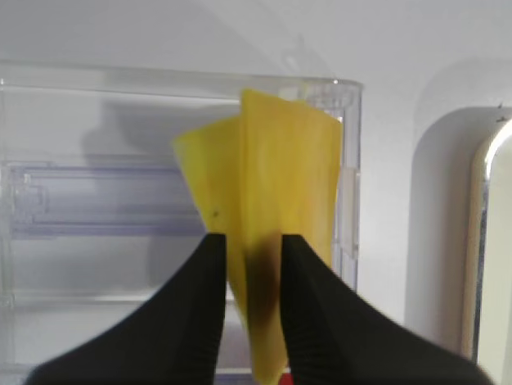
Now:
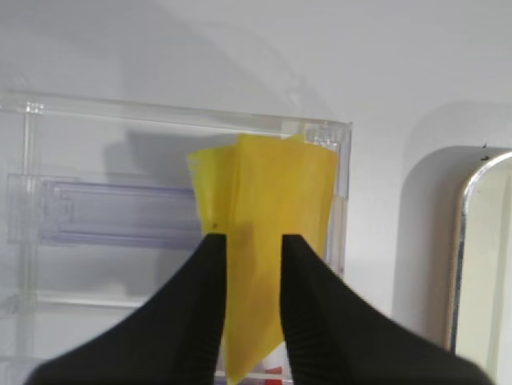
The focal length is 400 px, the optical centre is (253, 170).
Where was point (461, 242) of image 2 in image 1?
[484, 211]
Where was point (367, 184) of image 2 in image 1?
[376, 154]
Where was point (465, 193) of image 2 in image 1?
[487, 158]
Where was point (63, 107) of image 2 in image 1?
[28, 81]
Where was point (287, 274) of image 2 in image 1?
on the gripper
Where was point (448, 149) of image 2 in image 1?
[462, 111]
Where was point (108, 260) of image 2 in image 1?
[92, 252]
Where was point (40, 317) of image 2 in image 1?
[19, 319]
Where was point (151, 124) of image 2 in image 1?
[133, 96]
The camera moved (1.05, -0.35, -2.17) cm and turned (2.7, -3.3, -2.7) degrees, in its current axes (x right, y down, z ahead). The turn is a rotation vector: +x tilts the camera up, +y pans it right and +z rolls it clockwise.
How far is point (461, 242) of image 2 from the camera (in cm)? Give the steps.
In image 1: (484, 211)
Lens distortion: small
Without the rotation = (484, 211) rotated by (-2.7, 3.3, 2.7) degrees = (515, 244)
Parallax in x = 515 - 461 = 54 px
Pixels from centre = 515 - 253 = 262 px
Depth = (focal length × move right - pixels from centre × move ahead) / parallax = (400 × 1.05 - 262 × (-2.17)) / 54 = (420 - (-568.54)) / 54 = 988.54 / 54 = 18.3 cm
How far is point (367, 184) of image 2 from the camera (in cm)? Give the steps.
In image 1: (376, 154)
Lens distortion: small
Without the rotation = (376, 154) rotated by (-2.7, 3.3, 2.7) degrees = (402, 179)
Parallax in x = 402 - 367 = 35 px
Pixels from centre = 402 - 253 = 149 px
Depth = (focal length × move right - pixels from centre × move ahead) / parallax = (400 × 1.05 - 149 × (-2.17)) / 35 = (420 - (-323.33)) / 35 = 743.33 / 35 = 21.2 cm
